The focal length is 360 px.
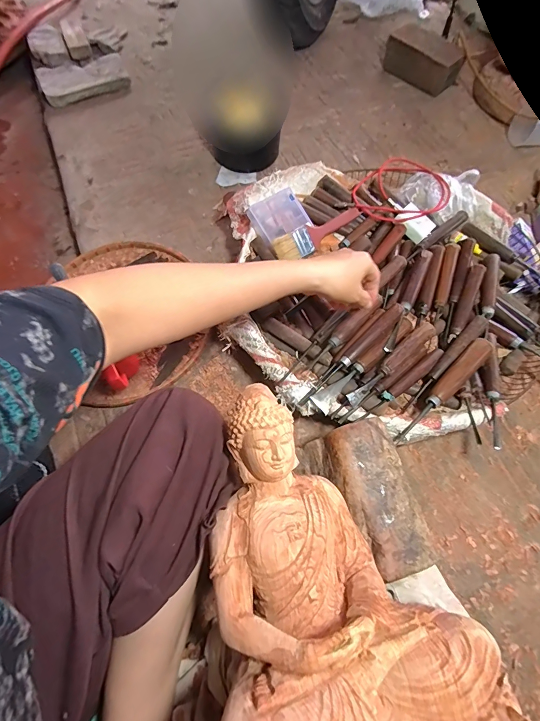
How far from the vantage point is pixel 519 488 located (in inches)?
19.57

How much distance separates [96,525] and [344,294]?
33.1cm

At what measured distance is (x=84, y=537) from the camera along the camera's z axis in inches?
12.62

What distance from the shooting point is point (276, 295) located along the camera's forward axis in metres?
0.356

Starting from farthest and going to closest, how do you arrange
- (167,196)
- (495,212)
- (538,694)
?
(167,196)
(495,212)
(538,694)

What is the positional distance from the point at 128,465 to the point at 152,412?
0.174 feet

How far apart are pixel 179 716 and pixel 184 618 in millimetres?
96

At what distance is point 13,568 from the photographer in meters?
0.325

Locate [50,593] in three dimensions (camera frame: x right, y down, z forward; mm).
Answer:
(-193, 204, 317)

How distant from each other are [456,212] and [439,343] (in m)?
0.249

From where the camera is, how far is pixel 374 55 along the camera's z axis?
0.993 m

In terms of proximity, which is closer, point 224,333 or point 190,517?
point 190,517

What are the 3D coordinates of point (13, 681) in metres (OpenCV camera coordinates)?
(-0.163, 0.204, 0.230)

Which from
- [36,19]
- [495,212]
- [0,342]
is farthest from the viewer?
[36,19]

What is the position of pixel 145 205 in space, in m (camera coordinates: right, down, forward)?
(-0.253, -0.315, 0.738)

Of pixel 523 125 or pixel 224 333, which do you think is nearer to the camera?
pixel 224 333

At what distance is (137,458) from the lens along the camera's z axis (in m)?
0.330

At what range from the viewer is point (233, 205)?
0.621 meters

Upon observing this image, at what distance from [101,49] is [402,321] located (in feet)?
3.700

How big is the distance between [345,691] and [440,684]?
2.60 inches

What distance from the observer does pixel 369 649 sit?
27.0cm

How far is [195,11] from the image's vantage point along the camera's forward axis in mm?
889

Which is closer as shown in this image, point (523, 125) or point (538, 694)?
point (538, 694)
